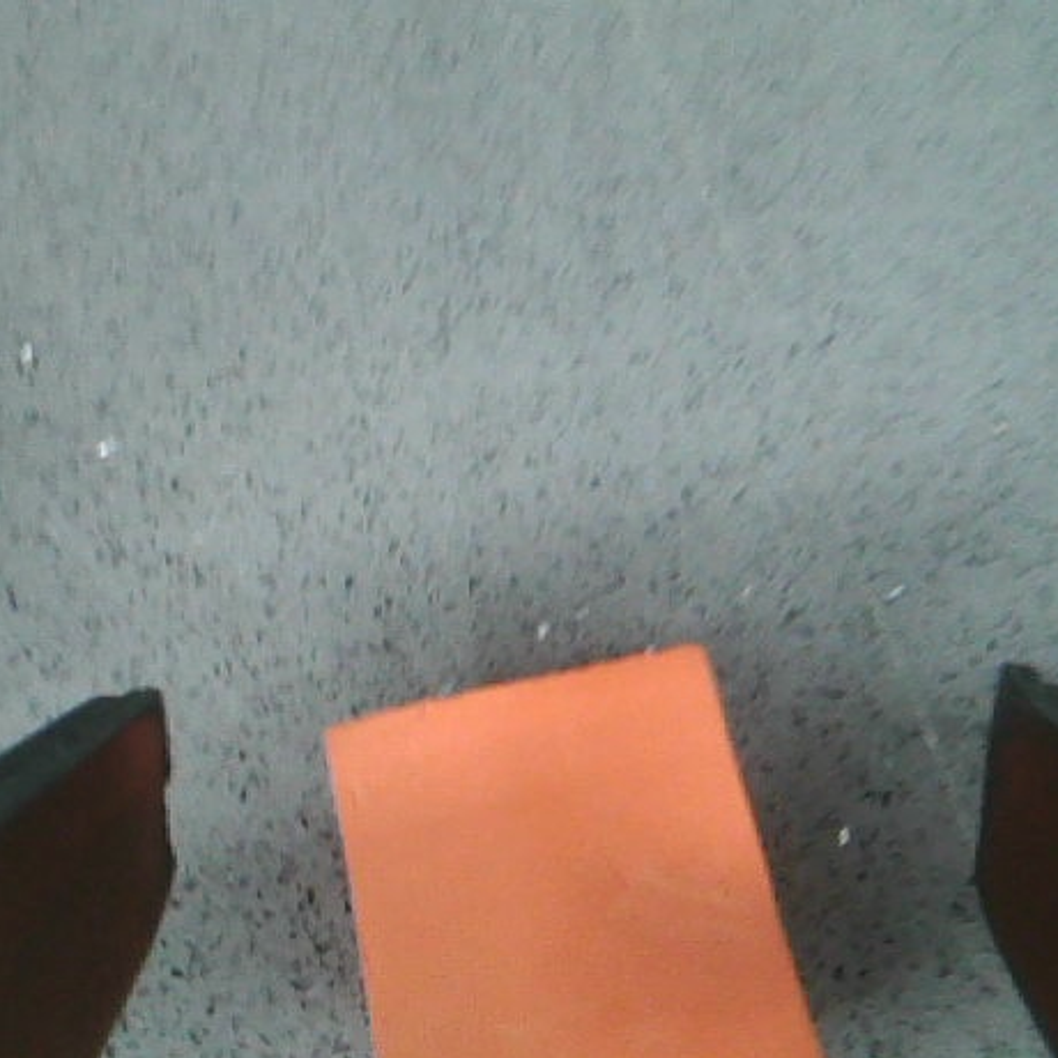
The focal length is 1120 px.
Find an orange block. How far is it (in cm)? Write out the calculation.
Position in the image: (573, 937)
Endpoints: (363, 949), (763, 865)
Span in pixels = √((763 − 363)² + (949 − 865)²) = 409 px
Physical span ≈ 5.7 cm
Depth = focal length × physical span ÷ span in pixels = 1120 × 5.7 ÷ 409 = 15.6 cm
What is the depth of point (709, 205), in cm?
29.0
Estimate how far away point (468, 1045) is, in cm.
15.0
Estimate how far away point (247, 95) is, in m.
0.30
